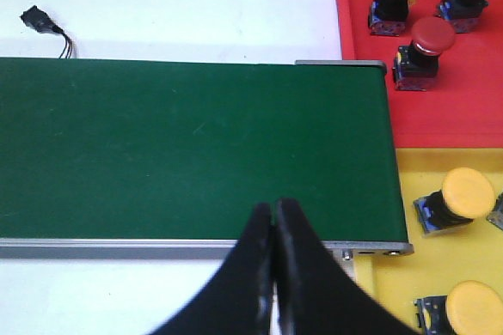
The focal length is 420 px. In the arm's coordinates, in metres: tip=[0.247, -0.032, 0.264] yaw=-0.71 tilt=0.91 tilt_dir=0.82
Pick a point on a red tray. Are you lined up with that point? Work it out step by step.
Red tray: at (487, 100)
Going straight down, the gripper lands at: (267, 327)
Gap right in the image: about 0.221 m
Gap up in the image: about 0.203 m
Image right, in the arm's axes = (cos(yaw), sin(yaw)) = (cos(-0.71), sin(-0.71)) = (0.758, -0.652)
Image up, in the arm's axes = (-sin(yaw), cos(yaw)) = (0.652, 0.758)
Move = gap right * image right + gap up * image up = 0.221 * (0.758, -0.652) + 0.203 * (0.652, 0.758) = (0.300, 0.010) m
Target = tip + move = (0.247, -0.032) + (0.300, 0.010) = (0.547, -0.022) m
Length of the move = sqrt(0.300^2 + 0.010^2) = 0.300 m
Lined up (within 0.02 m)? 0.300 >= 0.02, so no
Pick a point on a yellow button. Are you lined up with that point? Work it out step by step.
Yellow button: at (475, 308)
Going straight down, the gripper lands at: (267, 327)
Gap right in the image: about 0.129 m
Gap up in the image: about 0.003 m
Image right, in the arm's axes = (cos(yaw), sin(yaw)) = (cos(-0.71), sin(-0.71)) = (0.758, -0.652)
Image up, in the arm's axes = (-sin(yaw), cos(yaw)) = (0.652, 0.758)
Move = gap right * image right + gap up * image up = 0.129 * (0.758, -0.652) + 0.003 * (0.652, 0.758) = (0.100, -0.082) m
Target = tip + move = (0.247, -0.032) + (0.100, -0.082) = (0.347, -0.114) m
Length of the move = sqrt(0.100^2 + (-0.082)^2) = 0.129 m
Lined up (within 0.02 m)? 0.129 >= 0.02, so no
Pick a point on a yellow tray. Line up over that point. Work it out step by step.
Yellow tray: at (478, 252)
Going straight down, the gripper lands at: (267, 327)
Gap right in the image: about 0.177 m
Gap up in the image: about 0.056 m
Image right, in the arm's axes = (cos(yaw), sin(yaw)) = (cos(-0.71), sin(-0.71)) = (0.758, -0.652)
Image up, in the arm's axes = (-sin(yaw), cos(yaw)) = (0.652, 0.758)
Move = gap right * image right + gap up * image up = 0.177 * (0.758, -0.652) + 0.056 * (0.652, 0.758) = (0.171, -0.073) m
Target = tip + move = (0.247, -0.032) + (0.171, -0.073) = (0.418, -0.105) m
Length of the move = sqrt(0.171^2 + (-0.073)^2) = 0.186 m
Lined up to begin with (within 0.02 m)? 0.186 >= 0.02, so no
